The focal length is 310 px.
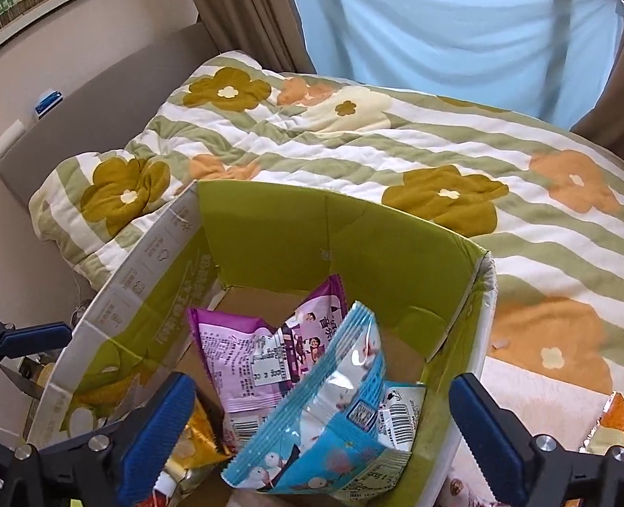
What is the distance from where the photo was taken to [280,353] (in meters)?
0.190

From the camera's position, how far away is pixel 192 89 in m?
0.944

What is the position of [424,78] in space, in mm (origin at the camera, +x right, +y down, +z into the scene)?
(451, -739, 1081)

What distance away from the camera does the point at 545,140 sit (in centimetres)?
65.8

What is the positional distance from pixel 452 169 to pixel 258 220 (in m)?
0.575

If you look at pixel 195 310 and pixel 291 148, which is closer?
pixel 195 310

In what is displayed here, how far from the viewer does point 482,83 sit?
0.961 meters

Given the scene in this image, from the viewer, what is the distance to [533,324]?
0.403 m

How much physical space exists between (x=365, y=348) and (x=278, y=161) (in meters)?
0.718

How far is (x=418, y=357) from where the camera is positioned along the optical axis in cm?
24.5

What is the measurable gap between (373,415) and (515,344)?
385 mm

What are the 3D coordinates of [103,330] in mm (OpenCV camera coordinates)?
(-170, 57, 204)

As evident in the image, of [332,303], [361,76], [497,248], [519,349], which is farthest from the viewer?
[361,76]

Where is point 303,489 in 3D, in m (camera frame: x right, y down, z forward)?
(-0.005, 0.121, 0.128)

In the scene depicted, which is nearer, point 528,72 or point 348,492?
point 348,492

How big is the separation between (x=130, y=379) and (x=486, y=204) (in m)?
0.661

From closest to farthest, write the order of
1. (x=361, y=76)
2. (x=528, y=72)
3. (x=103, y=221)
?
1. (x=103, y=221)
2. (x=528, y=72)
3. (x=361, y=76)

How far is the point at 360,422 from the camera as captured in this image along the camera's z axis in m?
0.139

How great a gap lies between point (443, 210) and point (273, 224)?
1.450 ft

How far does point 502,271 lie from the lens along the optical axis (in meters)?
0.461

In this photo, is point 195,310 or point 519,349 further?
point 519,349

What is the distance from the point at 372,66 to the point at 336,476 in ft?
4.639

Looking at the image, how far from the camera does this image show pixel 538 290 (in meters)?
0.425
